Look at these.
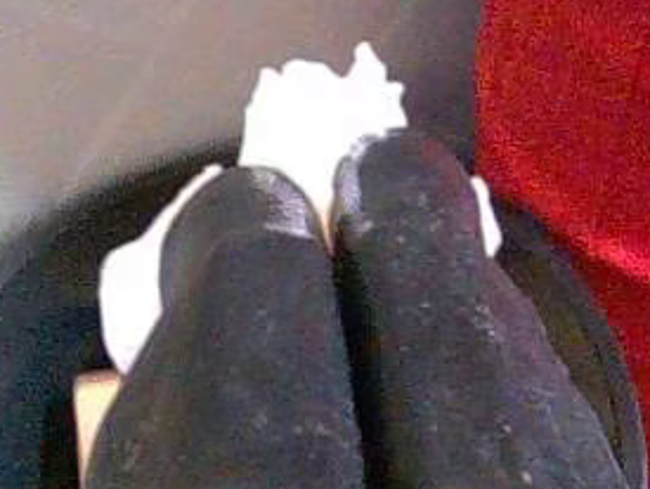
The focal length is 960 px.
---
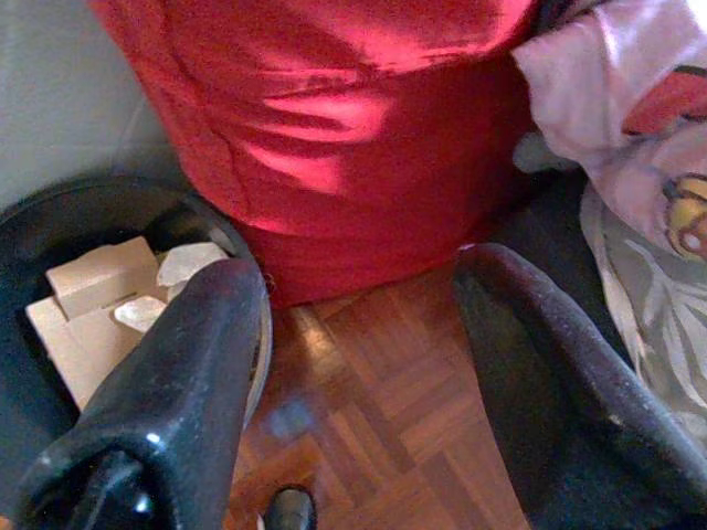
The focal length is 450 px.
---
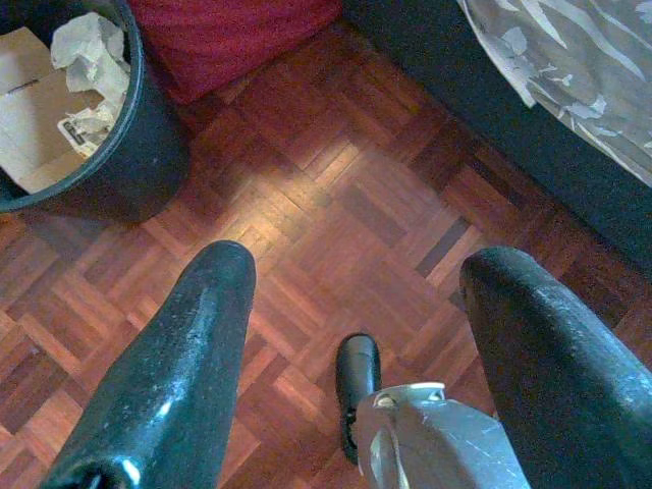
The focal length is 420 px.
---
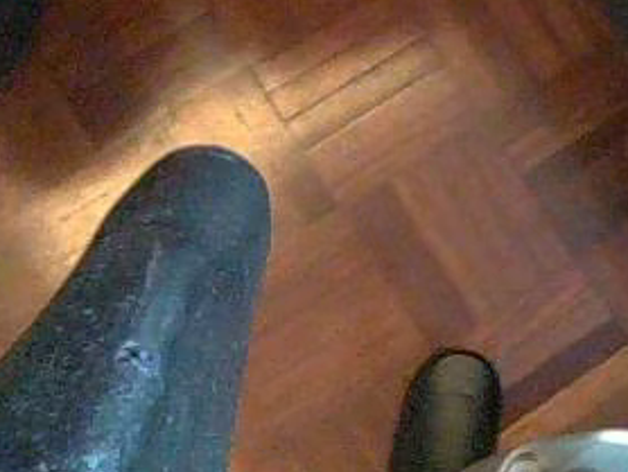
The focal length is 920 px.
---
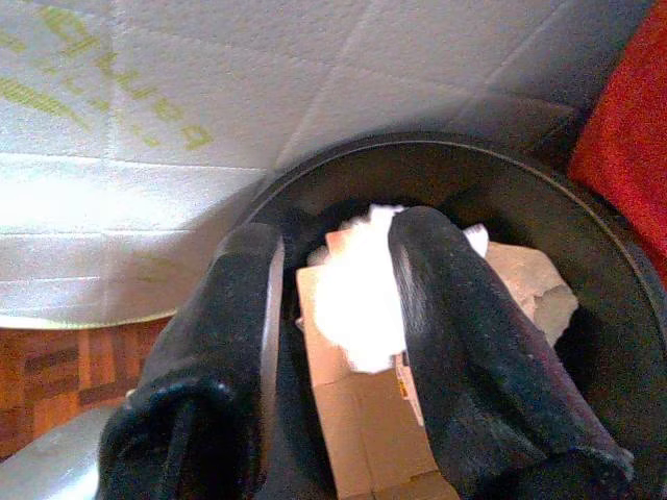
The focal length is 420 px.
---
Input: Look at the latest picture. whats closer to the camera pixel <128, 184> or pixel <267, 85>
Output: pixel <267, 85>
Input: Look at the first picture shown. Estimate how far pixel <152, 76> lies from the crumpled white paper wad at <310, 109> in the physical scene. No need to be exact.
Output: roughly 360 mm
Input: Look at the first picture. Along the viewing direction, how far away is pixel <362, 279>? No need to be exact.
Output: roughly 73 mm
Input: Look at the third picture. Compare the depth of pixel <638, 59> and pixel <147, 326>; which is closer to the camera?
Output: pixel <147, 326>
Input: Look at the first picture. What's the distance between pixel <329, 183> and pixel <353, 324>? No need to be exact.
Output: roughly 23 mm
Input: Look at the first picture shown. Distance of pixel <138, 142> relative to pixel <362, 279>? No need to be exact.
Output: roughly 413 mm
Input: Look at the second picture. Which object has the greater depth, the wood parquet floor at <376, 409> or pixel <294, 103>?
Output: the wood parquet floor at <376, 409>
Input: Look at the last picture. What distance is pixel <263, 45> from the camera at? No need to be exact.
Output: roughly 192 mm
